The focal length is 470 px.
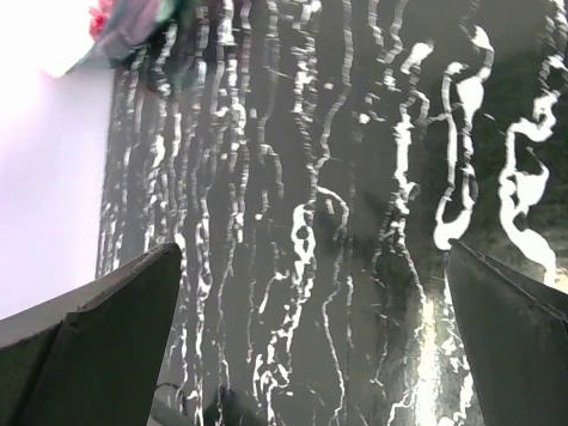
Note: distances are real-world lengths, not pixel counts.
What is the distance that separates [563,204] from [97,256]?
0.721 metres

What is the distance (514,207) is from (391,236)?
0.259ft

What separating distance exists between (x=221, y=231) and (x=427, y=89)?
24.9 cm

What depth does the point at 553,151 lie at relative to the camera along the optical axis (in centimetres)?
20.4

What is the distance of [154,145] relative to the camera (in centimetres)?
61.3

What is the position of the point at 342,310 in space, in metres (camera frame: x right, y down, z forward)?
(0.039, 0.064, 0.309)

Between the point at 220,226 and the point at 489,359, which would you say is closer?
the point at 489,359

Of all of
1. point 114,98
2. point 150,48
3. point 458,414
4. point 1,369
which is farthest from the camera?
point 114,98

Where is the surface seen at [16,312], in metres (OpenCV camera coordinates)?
(-0.413, 0.154, 0.756)

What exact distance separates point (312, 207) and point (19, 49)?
0.668m

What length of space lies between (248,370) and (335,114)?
0.723 ft

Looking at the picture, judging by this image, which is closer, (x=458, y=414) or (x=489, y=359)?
(x=489, y=359)

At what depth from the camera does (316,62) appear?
35.4cm

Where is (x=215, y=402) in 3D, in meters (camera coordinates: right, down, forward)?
(-0.061, 0.171, 0.433)

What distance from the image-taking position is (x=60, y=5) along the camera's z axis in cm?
73.7

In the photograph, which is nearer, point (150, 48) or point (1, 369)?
point (1, 369)

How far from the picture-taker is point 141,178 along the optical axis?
0.644 m

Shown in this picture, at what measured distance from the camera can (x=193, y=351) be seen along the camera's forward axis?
47.7cm

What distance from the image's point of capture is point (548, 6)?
21.0 centimetres

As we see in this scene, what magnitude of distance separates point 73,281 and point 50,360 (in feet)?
2.590

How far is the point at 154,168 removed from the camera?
0.606 metres

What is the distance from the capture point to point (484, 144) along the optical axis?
233mm

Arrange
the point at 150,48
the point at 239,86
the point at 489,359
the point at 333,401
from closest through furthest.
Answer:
the point at 489,359
the point at 333,401
the point at 239,86
the point at 150,48
